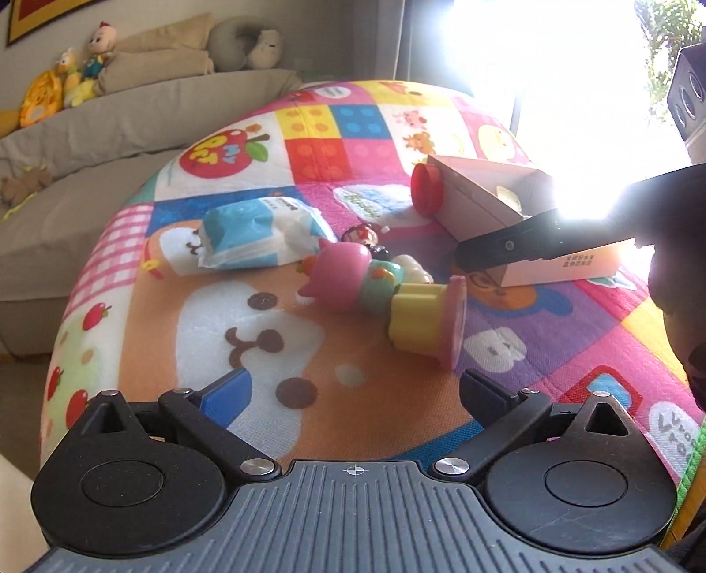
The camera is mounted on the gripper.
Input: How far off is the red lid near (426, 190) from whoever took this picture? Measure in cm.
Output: 36.1 centimeters.
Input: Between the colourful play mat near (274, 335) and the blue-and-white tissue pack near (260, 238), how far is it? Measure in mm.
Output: 85 millimeters.
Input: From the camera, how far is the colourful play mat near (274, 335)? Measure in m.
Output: 0.208 meters.
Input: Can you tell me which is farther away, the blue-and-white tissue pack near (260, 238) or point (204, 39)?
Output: Point (204, 39).
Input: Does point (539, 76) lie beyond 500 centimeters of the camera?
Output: No.
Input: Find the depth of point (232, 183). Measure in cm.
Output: 41.6 centimeters.
